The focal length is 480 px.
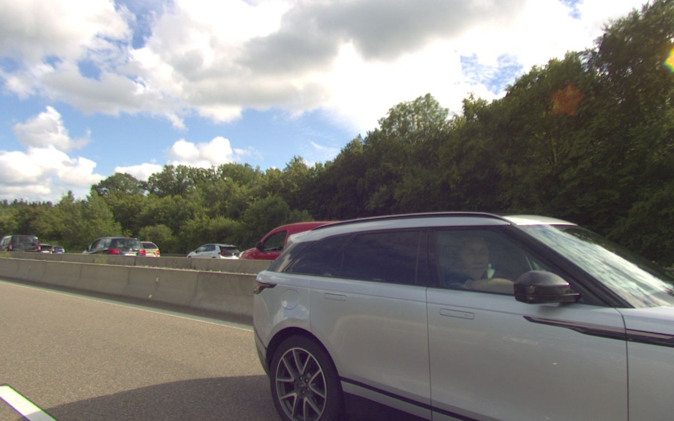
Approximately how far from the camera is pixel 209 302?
403 inches

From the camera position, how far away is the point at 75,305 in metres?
12.0

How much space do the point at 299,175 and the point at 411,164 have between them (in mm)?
25390

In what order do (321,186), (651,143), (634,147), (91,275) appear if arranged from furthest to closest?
(321,186) → (634,147) → (651,143) → (91,275)

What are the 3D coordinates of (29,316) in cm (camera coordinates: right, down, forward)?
(-633, 214, 1011)

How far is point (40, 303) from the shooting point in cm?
1242

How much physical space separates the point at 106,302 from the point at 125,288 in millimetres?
849

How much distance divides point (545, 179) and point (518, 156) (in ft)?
10.3

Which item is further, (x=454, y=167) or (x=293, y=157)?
(x=293, y=157)

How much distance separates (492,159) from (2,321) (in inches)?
1550

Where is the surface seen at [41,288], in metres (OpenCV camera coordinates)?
(-10.09, 2.60, 16.77)

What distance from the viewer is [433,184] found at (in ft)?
173

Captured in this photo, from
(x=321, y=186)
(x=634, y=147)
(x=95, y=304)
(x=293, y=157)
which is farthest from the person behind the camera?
(x=293, y=157)

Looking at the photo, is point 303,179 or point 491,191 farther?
point 303,179

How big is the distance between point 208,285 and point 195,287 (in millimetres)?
557

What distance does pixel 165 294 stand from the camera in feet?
38.0

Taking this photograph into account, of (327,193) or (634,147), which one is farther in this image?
(327,193)

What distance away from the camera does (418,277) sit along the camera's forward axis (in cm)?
367

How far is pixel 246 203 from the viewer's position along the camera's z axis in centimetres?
6879

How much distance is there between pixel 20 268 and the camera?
20191 millimetres

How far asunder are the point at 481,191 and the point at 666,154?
1571 cm

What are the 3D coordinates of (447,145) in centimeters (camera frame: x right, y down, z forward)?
(1056, -604, 4567)

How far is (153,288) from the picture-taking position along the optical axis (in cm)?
1216
